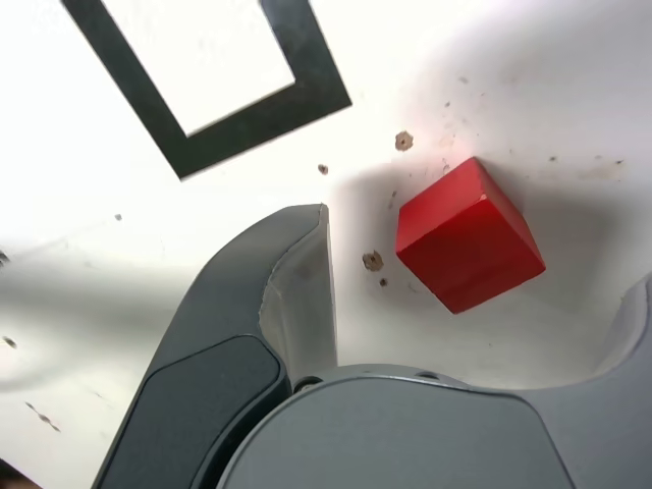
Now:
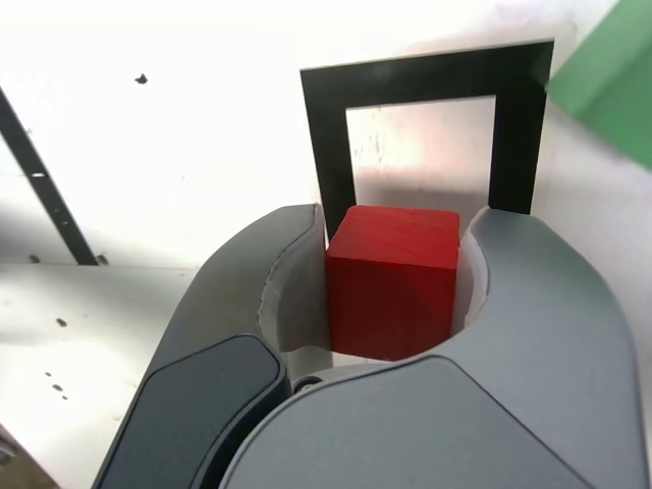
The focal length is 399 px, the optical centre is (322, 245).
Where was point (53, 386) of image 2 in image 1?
[41, 419]
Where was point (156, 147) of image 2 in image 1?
out of view
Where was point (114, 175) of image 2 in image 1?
out of view
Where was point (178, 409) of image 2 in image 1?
on the gripper
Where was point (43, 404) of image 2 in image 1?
[45, 443]
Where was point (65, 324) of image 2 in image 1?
[14, 343]
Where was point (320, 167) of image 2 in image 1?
[105, 60]
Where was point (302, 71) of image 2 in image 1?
out of view
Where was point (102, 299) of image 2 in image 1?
[24, 301]
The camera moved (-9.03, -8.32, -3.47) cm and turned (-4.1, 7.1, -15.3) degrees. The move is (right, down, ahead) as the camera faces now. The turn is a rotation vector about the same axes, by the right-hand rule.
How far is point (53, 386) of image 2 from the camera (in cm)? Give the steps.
Match in image 1: (41, 419)
Lens distortion: small
With the camera's turn undone = (41, 419) rotated by (4.1, -7.1, 15.3) degrees = (-69, 310)
Disparity in x = -69 - 53 = -122 px
Pixels from centre = -69 - 322 = -391 px
Depth = (focal length * move right - pixels from centre * move ahead) / disparity = (399 * (-9.03) - (-391) * (-3.47)) / (-122) = (-3602.97 - 1356.77) / (-122) = -4959.74 / (-122) = 40.7 cm
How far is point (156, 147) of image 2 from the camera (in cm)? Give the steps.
Match in image 1: out of view, so can't triangulate
Depth by eye ~ 21.0 cm
